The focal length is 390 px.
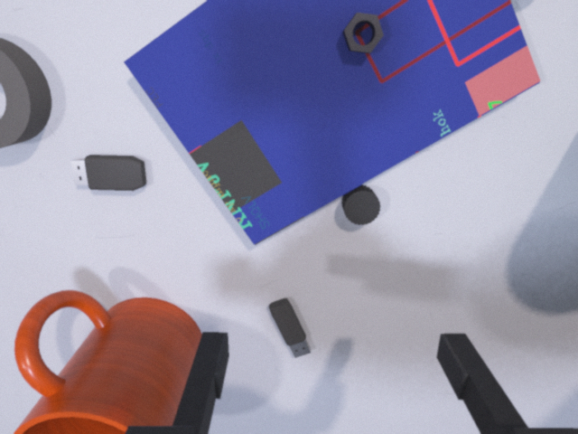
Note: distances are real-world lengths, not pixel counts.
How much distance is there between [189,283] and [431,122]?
0.574 ft

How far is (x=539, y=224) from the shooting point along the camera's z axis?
23.9 centimetres

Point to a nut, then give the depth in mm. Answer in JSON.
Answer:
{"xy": [375, 30], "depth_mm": 181}

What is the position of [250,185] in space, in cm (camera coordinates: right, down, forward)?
(-2.1, -1.7, 21.7)

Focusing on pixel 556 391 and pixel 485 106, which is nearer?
pixel 485 106

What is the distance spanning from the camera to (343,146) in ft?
0.684

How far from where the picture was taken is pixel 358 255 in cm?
24.8

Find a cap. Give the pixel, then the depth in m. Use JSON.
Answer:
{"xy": [360, 205], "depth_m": 0.222}

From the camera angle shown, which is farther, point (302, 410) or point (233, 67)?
point (302, 410)

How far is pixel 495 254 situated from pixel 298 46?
0.173m

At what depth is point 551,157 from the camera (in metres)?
0.224

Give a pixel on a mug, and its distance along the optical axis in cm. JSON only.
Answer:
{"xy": [108, 366], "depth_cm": 20.0}

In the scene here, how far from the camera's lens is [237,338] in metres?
0.271

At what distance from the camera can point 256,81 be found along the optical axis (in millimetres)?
197

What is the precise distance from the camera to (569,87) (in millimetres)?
211

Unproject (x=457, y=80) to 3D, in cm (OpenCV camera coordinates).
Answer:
(8.4, -6.8, 19.6)

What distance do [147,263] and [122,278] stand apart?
0.068 ft

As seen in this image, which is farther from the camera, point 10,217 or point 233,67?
point 10,217

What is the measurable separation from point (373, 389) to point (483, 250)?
12.7cm

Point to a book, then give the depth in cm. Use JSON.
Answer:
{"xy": [321, 99], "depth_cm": 20.0}

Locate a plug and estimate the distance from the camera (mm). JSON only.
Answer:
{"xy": [290, 326], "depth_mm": 258}

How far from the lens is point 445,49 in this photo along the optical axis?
191 mm
